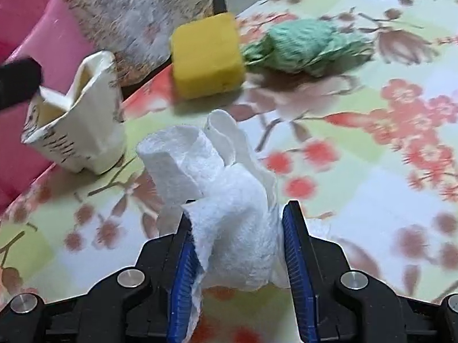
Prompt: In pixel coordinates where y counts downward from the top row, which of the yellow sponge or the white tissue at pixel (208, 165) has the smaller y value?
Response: the yellow sponge

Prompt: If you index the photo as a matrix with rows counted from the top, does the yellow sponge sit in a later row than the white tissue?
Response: no

